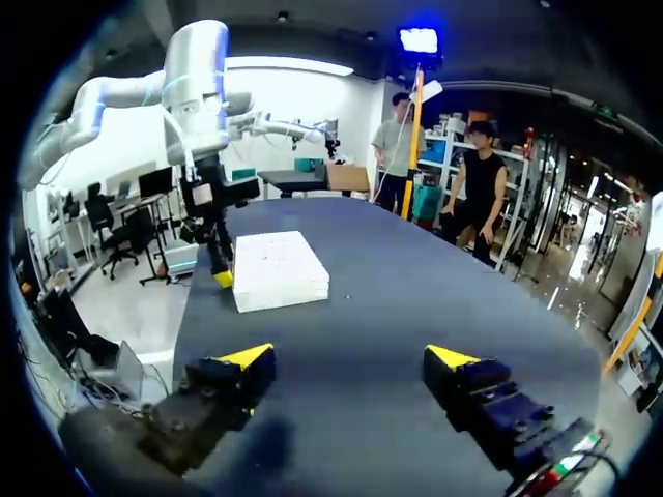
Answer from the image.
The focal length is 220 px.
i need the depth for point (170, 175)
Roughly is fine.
About 4 feet

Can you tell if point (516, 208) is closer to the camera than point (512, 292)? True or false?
False

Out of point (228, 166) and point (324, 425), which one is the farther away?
Point (228, 166)

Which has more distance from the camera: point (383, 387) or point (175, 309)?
Point (175, 309)

